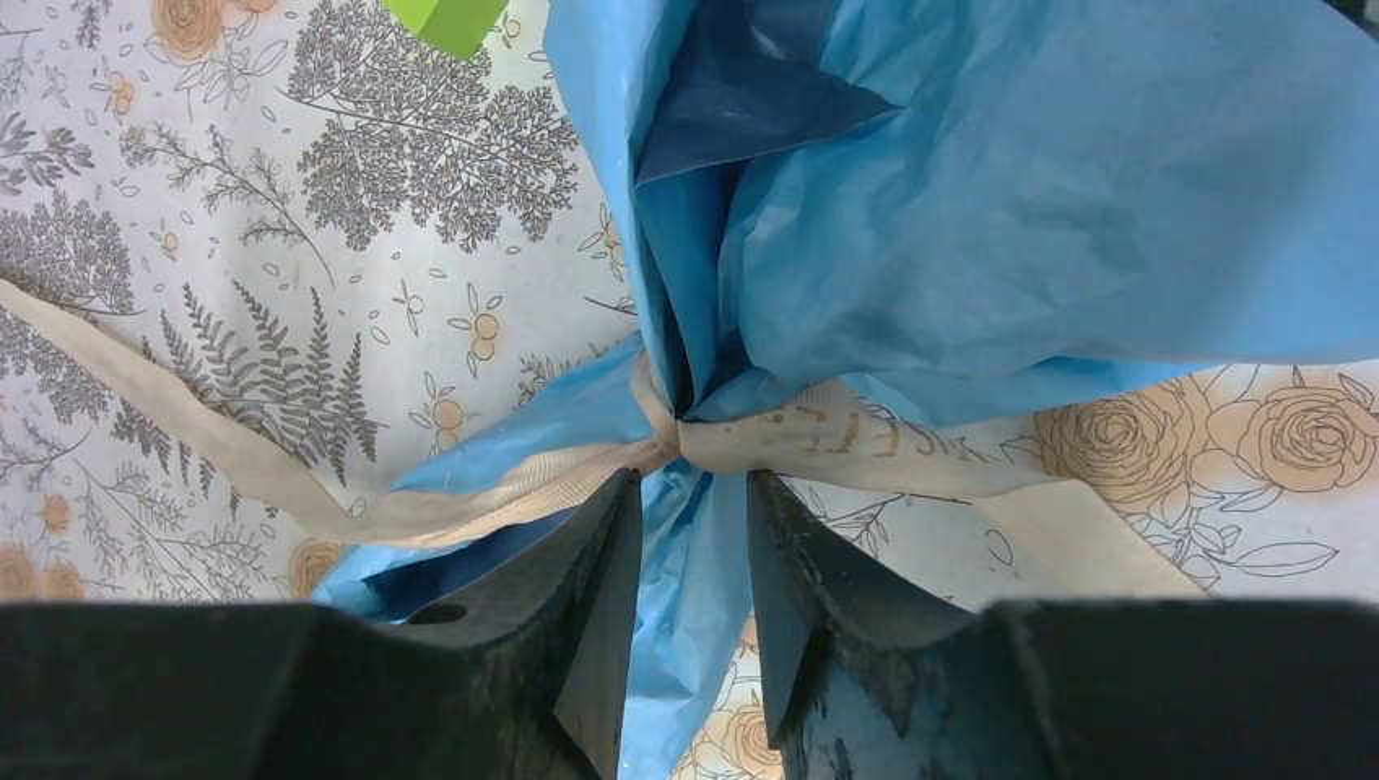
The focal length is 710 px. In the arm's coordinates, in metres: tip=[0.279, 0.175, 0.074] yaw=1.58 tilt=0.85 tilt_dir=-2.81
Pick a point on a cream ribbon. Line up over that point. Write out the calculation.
Cream ribbon: at (817, 439)
Spot straight below the gripper: (708, 475)
Gap right in the picture ≈ 0.021 m
Gap up in the picture ≈ 0.007 m
Picture right, in the arm's axes = (cos(yaw), sin(yaw)) = (cos(1.58), sin(1.58)) = (-0.009, 1.000)
Picture up, in the arm's axes = (-sin(yaw), cos(yaw)) = (-1.000, -0.009)
Move = gap right × picture right + gap up × picture up = 0.021 × (-0.009, 1.000) + 0.007 × (-1.000, -0.009) = (-0.007, 0.021) m
Goal = tip + move = (0.279, 0.175) + (-0.007, 0.021) = (0.272, 0.196) m
Distance to move = √((-0.007)² + 0.021²) = 0.022 m
Already lined up (within 0.02 m)? 0.022 ≥ 0.02, so no
